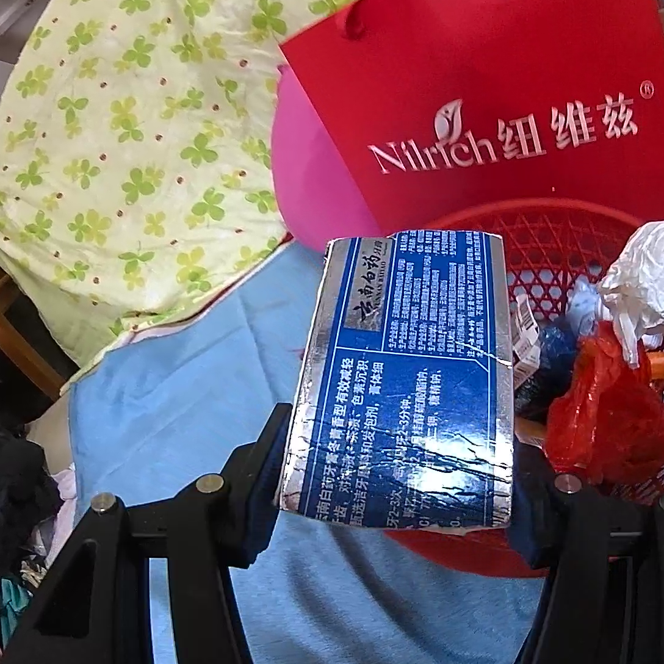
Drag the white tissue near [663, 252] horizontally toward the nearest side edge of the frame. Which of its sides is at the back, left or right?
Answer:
left
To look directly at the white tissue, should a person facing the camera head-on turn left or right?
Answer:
left
